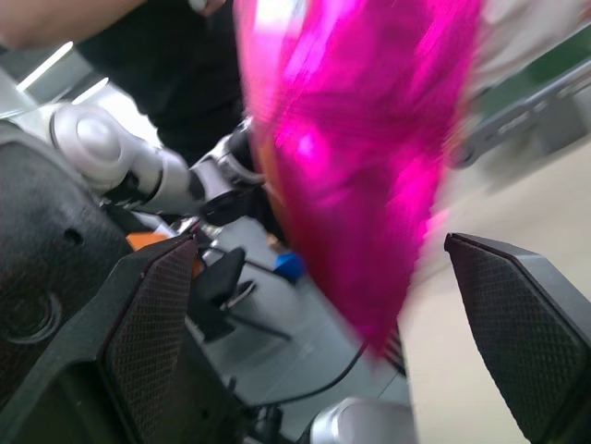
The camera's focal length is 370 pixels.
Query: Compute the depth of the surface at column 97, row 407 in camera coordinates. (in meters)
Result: Maybe 0.058 m.
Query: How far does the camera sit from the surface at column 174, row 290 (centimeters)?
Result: Around 8.4 cm.
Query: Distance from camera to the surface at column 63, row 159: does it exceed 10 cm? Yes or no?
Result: yes
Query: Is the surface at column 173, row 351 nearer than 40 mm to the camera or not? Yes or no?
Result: no
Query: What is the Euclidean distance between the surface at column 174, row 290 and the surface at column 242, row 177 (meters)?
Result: Roughly 0.324 m.
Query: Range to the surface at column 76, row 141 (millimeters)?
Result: I'd say 265 mm.
